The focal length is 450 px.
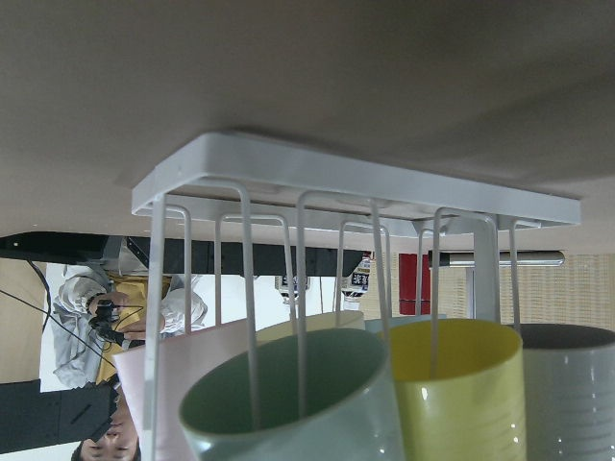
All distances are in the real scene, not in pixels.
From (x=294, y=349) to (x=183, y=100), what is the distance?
116 millimetres

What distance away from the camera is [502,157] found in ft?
0.554

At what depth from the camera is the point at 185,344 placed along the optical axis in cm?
21.1

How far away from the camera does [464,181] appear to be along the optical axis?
0.206 metres

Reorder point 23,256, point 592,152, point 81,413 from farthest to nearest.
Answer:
point 81,413, point 23,256, point 592,152

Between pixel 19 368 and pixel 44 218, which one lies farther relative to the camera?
pixel 19 368

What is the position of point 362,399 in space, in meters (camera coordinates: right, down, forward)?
(0.016, 0.048, 0.128)

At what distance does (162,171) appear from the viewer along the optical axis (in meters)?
0.185

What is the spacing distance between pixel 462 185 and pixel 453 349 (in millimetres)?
80

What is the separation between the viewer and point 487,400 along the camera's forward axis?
0.165 meters

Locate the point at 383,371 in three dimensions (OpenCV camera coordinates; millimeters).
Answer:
(24, 43, 139)

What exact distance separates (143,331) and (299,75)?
4.356 ft

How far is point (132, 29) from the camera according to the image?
3.35 inches

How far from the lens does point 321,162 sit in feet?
0.538

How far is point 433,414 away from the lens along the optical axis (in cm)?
16.5

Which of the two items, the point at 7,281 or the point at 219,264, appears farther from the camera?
the point at 7,281

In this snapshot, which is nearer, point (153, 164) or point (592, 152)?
point (592, 152)

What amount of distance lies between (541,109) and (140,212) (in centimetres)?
20.3

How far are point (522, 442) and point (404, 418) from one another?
51mm

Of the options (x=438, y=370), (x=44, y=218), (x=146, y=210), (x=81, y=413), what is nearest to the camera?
(x=438, y=370)

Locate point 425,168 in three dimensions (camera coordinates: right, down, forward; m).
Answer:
(0.050, -0.027, 0.189)

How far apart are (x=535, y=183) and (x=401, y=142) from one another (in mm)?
100

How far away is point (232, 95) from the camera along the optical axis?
117 mm
